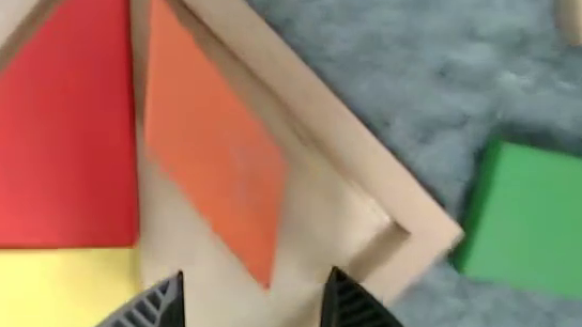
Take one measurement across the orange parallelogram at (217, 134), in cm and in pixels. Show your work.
Actual size ≈ 2.5 cm
Endpoints: (168, 174), (250, 109)
Size in pixels = √((250 - 168)² + (174 - 109)²) = 105 px
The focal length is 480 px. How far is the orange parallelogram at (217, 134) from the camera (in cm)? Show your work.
Depth = focal length · actual size / size in pixels = 480 · 2.5 / 105 = 11.4 cm
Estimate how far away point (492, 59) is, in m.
0.122
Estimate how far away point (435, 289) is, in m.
0.136
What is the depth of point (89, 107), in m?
0.113
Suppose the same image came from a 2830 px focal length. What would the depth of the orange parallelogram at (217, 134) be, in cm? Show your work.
Depth = focal length · actual size / size in pixels = 2830 · 2.5 / 105 = 67.4 cm
